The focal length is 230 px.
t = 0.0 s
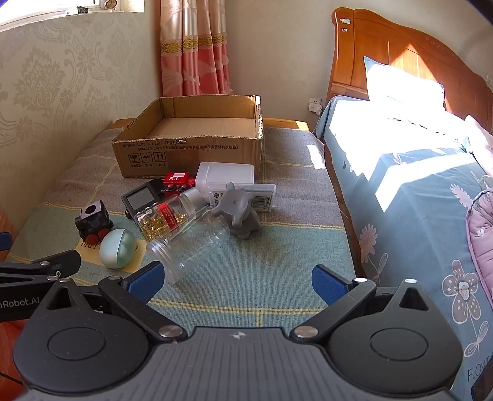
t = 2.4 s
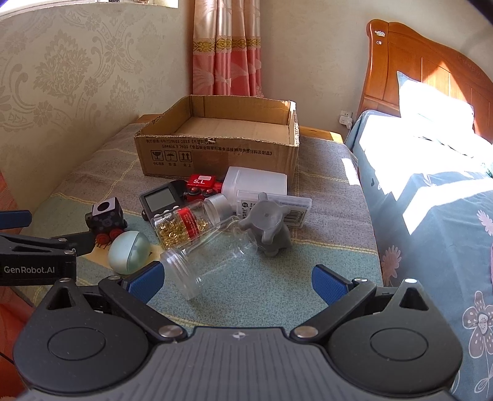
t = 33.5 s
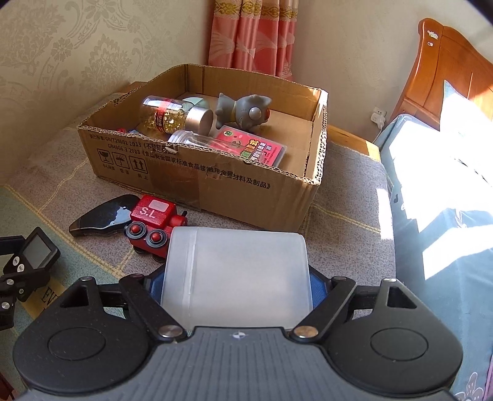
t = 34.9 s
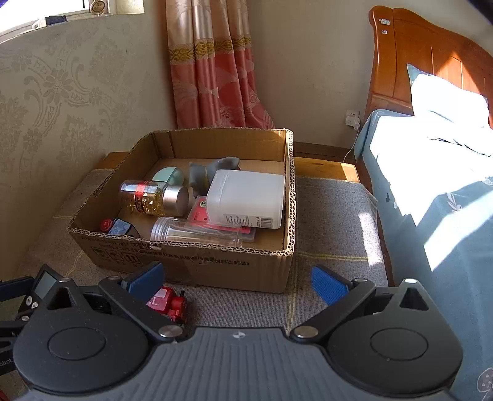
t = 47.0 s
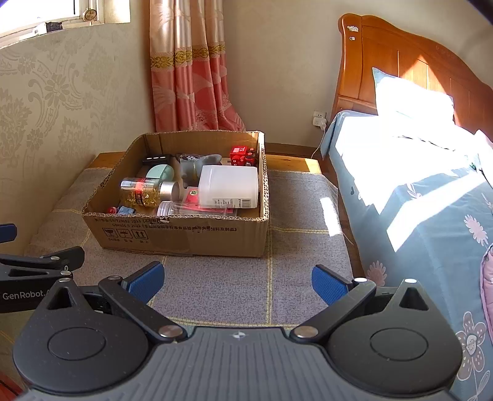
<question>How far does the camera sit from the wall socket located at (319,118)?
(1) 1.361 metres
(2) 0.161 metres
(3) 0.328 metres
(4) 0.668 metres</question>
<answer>(1) 1.361 metres</answer>
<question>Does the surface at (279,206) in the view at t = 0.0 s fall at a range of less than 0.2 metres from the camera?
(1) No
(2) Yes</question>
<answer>(1) No</answer>
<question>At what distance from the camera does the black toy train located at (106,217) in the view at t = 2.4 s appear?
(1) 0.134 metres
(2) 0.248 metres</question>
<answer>(2) 0.248 metres</answer>
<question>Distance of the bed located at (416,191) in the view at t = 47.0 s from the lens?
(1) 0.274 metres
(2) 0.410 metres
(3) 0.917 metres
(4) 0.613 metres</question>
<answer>(4) 0.613 metres</answer>
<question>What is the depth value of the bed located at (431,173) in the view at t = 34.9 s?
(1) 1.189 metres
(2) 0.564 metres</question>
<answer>(2) 0.564 metres</answer>
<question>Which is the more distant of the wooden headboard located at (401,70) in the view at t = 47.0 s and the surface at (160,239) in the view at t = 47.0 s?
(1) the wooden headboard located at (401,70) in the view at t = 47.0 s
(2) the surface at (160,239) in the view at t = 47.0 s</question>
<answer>(1) the wooden headboard located at (401,70) in the view at t = 47.0 s</answer>
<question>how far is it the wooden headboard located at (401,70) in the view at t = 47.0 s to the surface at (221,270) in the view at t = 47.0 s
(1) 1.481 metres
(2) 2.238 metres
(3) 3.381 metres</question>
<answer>(1) 1.481 metres</answer>
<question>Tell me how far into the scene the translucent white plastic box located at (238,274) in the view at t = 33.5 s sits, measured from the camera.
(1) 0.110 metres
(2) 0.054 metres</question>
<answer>(1) 0.110 metres</answer>
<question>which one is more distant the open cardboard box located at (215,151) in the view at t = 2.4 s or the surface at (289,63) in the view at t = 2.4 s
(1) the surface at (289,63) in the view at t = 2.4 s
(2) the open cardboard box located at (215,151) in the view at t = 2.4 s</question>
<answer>(1) the surface at (289,63) in the view at t = 2.4 s</answer>
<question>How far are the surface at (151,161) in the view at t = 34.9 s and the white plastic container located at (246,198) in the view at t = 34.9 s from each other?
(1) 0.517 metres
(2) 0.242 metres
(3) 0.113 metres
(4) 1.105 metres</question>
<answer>(2) 0.242 metres</answer>
